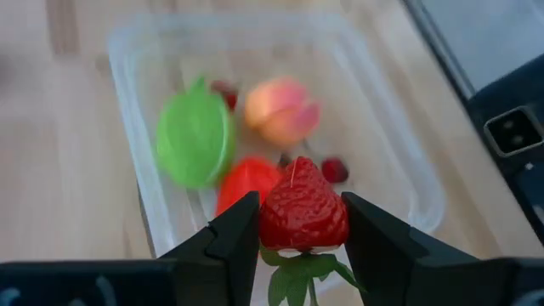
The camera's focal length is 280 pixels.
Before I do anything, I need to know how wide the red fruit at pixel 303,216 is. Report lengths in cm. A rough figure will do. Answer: 3
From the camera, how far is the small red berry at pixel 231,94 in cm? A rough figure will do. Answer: 22
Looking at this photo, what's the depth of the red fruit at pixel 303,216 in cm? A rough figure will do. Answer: 9
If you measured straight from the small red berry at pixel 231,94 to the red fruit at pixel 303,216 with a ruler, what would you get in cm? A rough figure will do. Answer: 15
